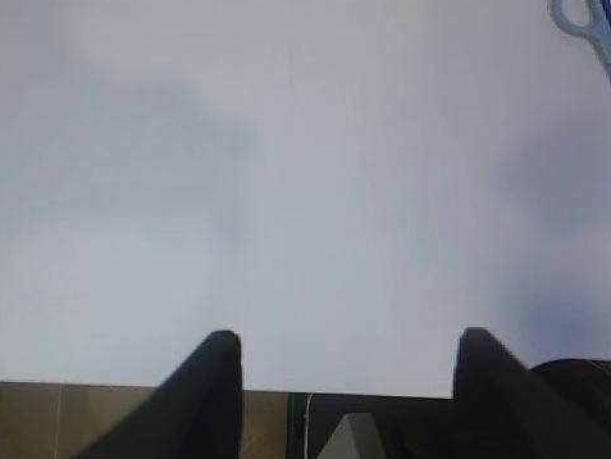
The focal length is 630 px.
In this image, the depth of point (605, 262) is roughly 35 cm.
The camera is separated from point (415, 159) by 35 cm.
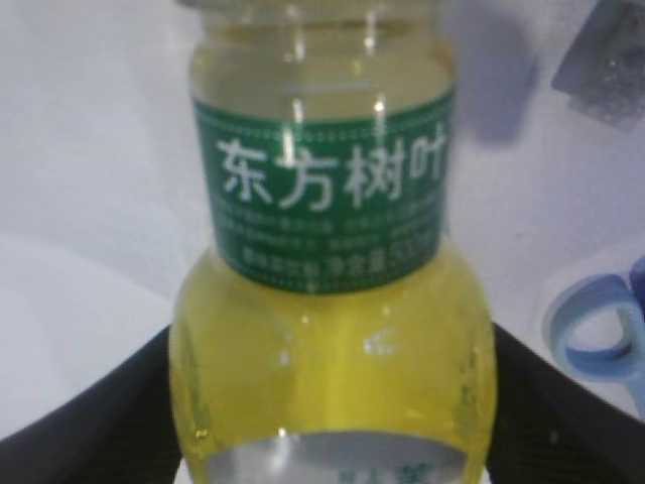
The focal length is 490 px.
In this image, the depth of point (28, 406) is roughly 17 cm.
The camera is separated from point (14, 56) by 11 cm.
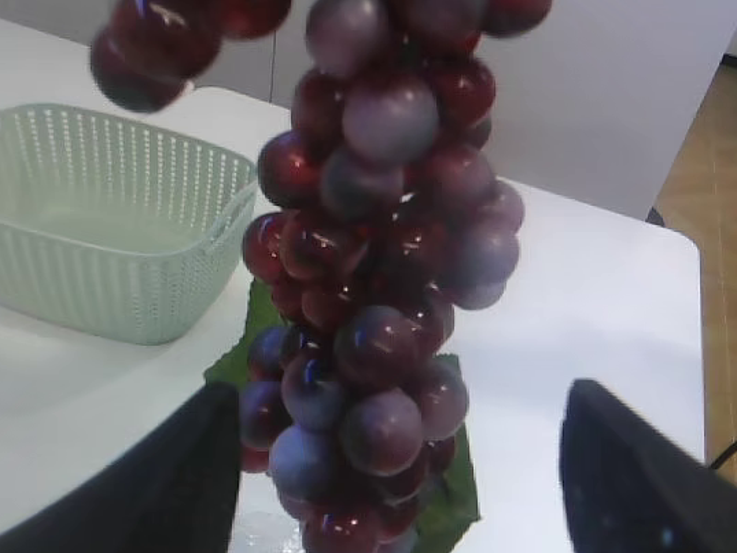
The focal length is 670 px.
In this image, the depth of point (636, 493) is roughly 9 cm.
The camera is separated from point (412, 0) by 12 cm.
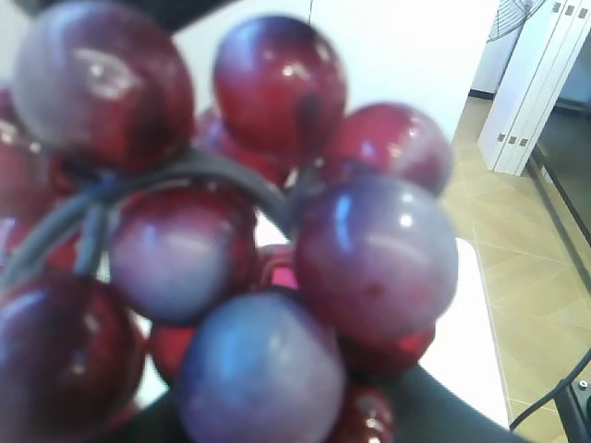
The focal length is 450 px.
In this image, the depth of point (488, 263) is roughly 167 cm.
The camera is separated from point (447, 376) by 47 cm.
